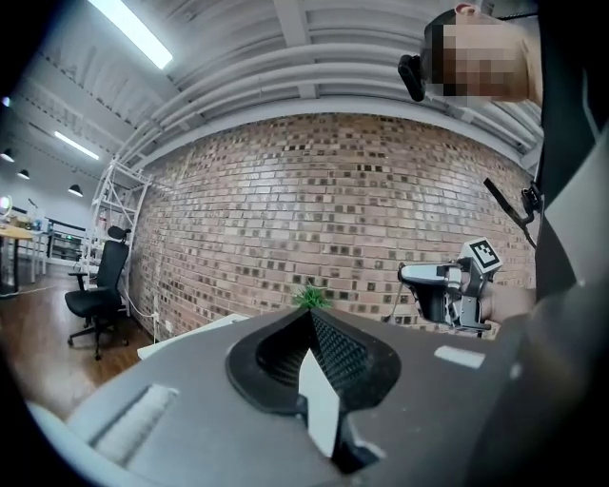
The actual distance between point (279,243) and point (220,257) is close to 44 centimeters.
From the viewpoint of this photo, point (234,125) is 115 centimeters away.
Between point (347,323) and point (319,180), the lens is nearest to point (347,323).
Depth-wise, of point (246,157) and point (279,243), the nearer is point (279,243).
